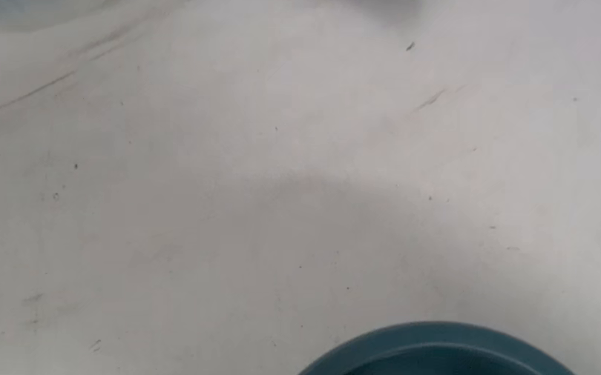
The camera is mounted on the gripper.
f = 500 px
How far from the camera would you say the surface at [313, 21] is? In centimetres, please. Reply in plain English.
The distance from the camera to the surface at [313, 21] is 19.8cm.
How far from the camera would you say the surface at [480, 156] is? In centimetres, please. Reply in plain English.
The distance from the camera to the surface at [480, 156] is 18.5cm.
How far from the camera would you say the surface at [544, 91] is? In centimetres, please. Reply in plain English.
The distance from the camera to the surface at [544, 91] is 19.1cm.
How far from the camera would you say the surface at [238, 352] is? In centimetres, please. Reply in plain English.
The distance from the camera to the surface at [238, 352] is 16.9cm.
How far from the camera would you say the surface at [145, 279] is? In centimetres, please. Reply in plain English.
The distance from the camera to the surface at [145, 279] is 17.5cm.
